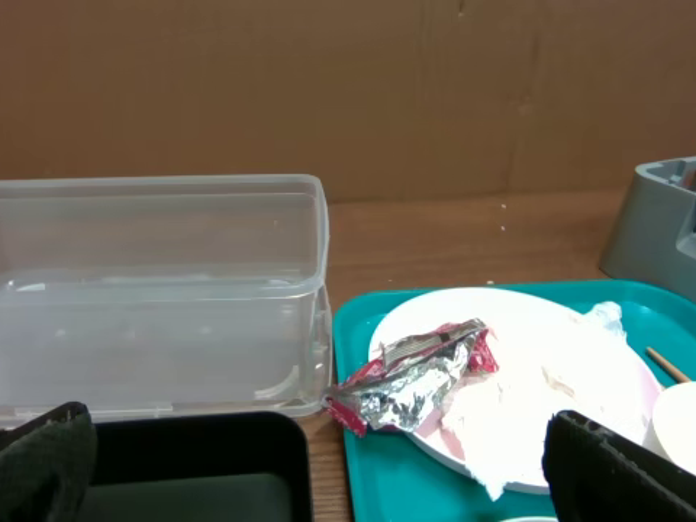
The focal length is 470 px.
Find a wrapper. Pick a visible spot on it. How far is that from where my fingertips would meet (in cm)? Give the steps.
Where the fingertips would meet: at (316, 429), depth ≈ 9.5 cm
Wrapper: at (399, 386), depth ≈ 27.2 cm
Ahead = object depth - fingertip depth = 27.2 - 9.5 = 17.7 cm
Right of the fingertips ≈ 4.6 cm
Down from the fingertips ≈ 3.8 cm
Straight-line distance = √(ahead² + right² + down²) = √(17.7² + 4.6² + 3.8²) = 18.7 cm
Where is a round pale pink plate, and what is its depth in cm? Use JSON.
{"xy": [512, 311], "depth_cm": 37.9}
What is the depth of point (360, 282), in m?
0.453
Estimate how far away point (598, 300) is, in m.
0.411
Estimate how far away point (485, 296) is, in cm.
38.7
